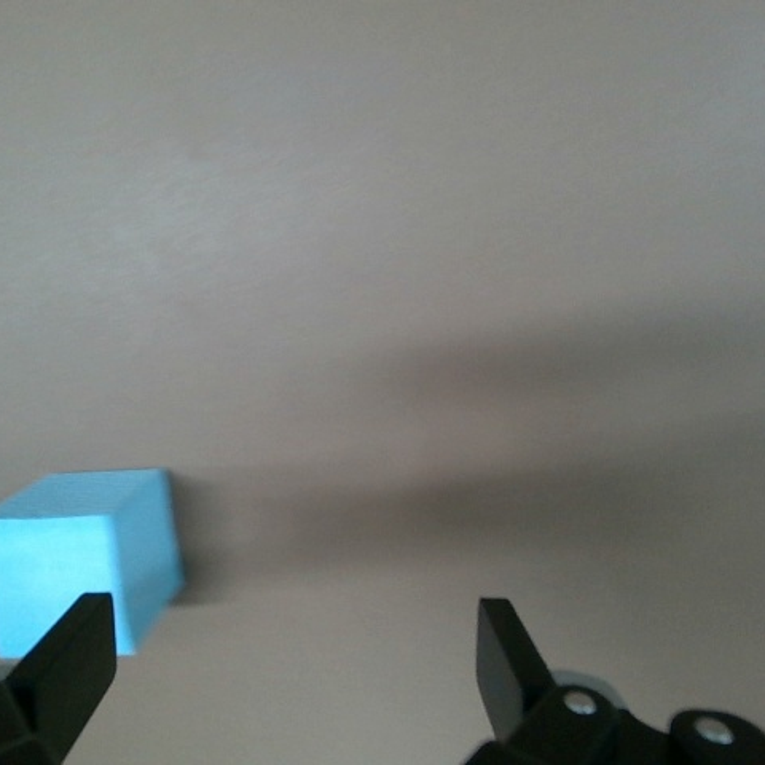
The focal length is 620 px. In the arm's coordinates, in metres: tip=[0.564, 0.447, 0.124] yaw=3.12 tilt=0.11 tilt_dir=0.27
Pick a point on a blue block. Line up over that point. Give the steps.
Blue block: pixel (80, 533)
Going straight down, the gripper lands at: (343, 473)
Offset right in the picture ≈ -0.096 m
Offset up in the picture ≈ -0.007 m
Picture right, in the arm's axes = (cos(yaw), sin(yaw)) = (cos(3.12), sin(3.12)) = (-1.000, 0.022)
Picture up, in the arm's axes = (-sin(yaw), cos(yaw)) = (-0.022, -1.000)
Move = offset right × picture right + offset up × picture up = -0.096 × (-1.000, 0.022) + (-0.007) × (-0.022, -1.000) = (0.096, 0.005) m
Target = tip + move = (0.564, 0.447) + (0.096, 0.005) = (0.660, 0.452) m
Distance to move = √(0.096² + 0.005²) = 0.096 m
Lined up to begin with (within 0.02 m)? 0.096 ≥ 0.02, so no
